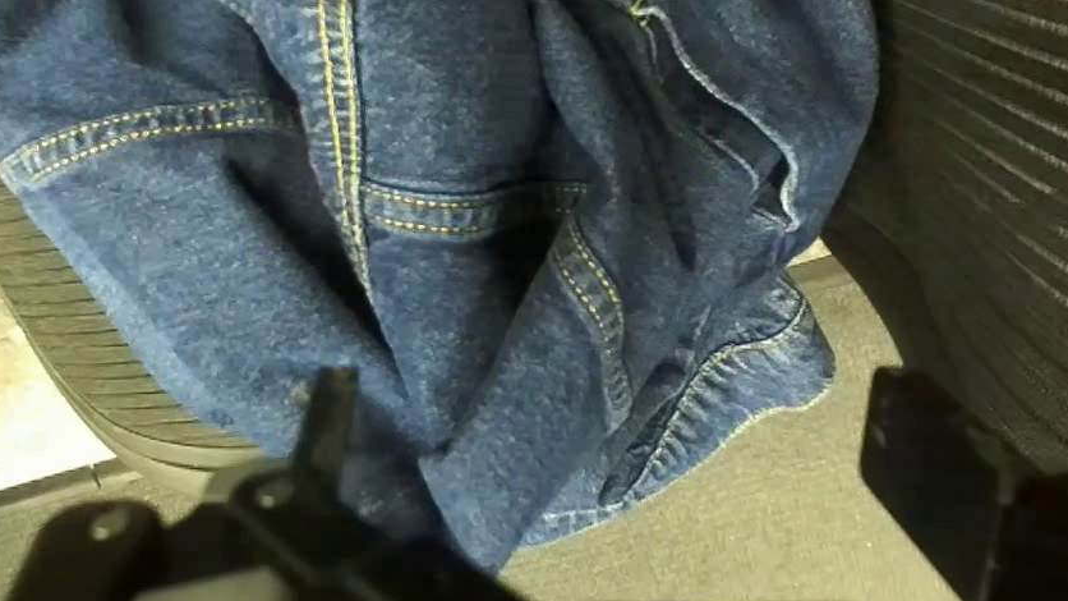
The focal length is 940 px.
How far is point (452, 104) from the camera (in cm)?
26.5
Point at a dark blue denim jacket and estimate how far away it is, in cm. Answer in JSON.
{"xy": [408, 78], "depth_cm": 26.0}
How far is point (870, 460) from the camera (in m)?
0.154
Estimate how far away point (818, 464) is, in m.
1.033
